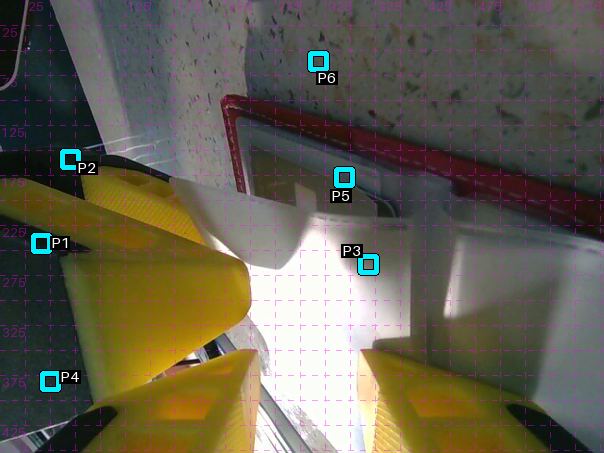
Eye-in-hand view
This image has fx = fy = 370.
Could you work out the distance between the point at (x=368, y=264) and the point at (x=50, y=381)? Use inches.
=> 2.8
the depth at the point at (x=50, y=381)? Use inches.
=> 3.0
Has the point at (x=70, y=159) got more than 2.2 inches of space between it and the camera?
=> yes
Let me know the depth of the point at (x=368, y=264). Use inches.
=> 3.1
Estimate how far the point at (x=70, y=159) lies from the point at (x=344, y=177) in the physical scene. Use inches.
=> 3.6
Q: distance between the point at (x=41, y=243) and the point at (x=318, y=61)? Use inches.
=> 2.7
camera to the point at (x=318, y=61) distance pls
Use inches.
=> 3.2
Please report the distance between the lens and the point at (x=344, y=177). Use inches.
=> 3.0
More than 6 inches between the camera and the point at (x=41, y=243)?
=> no
